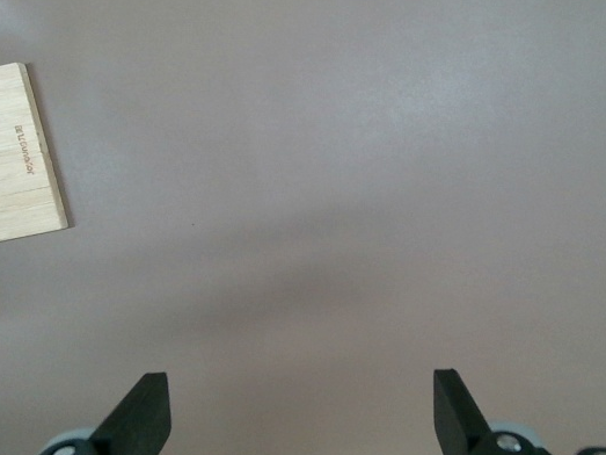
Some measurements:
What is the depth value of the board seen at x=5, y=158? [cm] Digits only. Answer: 66
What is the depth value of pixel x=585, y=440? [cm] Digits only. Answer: 64
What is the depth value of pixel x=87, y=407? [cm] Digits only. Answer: 73
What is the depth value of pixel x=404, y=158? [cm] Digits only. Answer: 60
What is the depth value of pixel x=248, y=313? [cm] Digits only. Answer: 67
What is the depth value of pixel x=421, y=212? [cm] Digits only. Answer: 61
